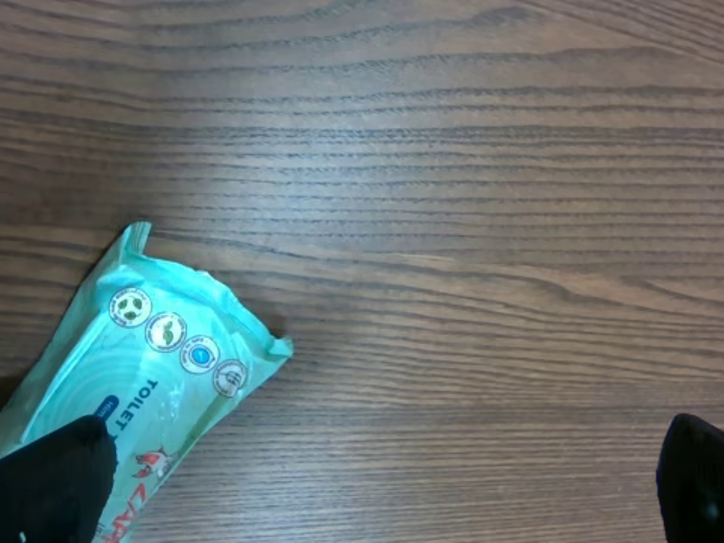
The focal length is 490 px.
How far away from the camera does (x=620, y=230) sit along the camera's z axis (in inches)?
10.30

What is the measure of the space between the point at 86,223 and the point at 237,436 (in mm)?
106

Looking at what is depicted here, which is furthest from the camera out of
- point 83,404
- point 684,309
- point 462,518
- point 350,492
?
point 684,309

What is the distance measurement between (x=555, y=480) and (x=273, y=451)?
0.160 metres

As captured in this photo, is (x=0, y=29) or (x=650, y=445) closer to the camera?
(x=0, y=29)

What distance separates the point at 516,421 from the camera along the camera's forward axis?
0.257 meters

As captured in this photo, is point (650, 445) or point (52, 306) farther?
point (650, 445)

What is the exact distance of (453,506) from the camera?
0.826 ft

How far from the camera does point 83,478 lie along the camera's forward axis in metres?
0.082

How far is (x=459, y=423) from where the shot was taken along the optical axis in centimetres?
24.6

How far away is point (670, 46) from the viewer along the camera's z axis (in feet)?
0.840

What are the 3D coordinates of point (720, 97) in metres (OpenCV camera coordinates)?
(0.198, -0.096, 0.272)

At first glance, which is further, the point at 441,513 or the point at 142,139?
the point at 441,513

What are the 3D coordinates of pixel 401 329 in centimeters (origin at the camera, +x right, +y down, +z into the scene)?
(1.9, 2.7, 22.9)

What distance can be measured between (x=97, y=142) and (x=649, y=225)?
0.887 ft

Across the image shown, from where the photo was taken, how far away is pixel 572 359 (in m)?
0.263

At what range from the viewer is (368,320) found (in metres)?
0.223

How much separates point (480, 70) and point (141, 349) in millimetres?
185

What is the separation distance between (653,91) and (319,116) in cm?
18.1

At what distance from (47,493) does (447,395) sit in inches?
7.58

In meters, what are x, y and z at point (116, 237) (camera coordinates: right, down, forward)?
(-0.094, -0.013, 0.185)

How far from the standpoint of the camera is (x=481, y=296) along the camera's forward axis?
0.788 feet

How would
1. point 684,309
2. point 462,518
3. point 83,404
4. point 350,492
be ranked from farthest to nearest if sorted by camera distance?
point 684,309 > point 462,518 > point 350,492 > point 83,404
